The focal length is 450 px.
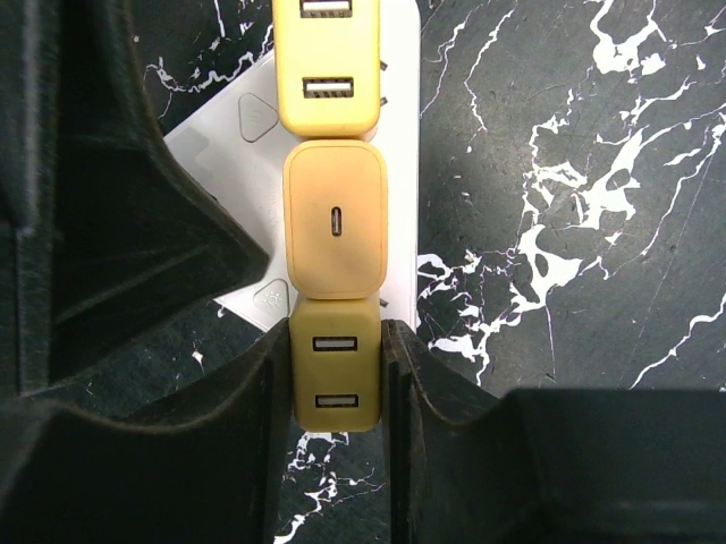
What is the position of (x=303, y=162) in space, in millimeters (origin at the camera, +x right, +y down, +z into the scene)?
(-15, -29, 114)

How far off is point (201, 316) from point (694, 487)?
218mm

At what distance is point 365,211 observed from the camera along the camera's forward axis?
0.118 m

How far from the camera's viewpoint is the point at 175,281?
122 mm

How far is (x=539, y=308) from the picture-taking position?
189 mm

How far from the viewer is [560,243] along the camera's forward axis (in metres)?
0.181

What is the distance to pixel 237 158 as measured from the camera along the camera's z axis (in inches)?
6.18

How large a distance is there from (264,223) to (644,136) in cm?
14.5

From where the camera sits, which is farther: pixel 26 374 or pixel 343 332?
pixel 343 332

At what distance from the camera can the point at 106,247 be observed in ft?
0.321

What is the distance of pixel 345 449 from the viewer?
0.737 feet

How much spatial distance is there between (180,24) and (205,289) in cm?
12.8

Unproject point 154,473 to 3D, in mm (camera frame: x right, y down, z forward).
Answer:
(-24, 22, 50)

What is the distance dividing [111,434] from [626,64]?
0.633 feet

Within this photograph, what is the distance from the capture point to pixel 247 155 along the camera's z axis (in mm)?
157

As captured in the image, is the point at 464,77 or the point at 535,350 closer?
the point at 464,77
